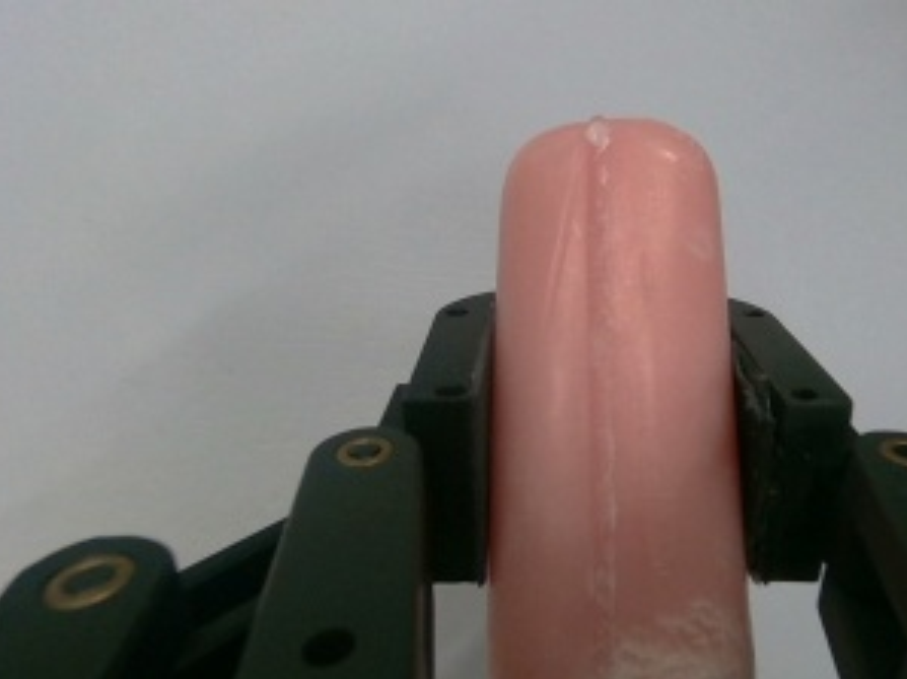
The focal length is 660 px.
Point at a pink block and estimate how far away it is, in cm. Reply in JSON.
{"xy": [622, 653], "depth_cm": 7.2}
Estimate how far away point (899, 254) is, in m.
0.202
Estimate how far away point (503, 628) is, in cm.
8.0
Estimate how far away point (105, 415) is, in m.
0.150
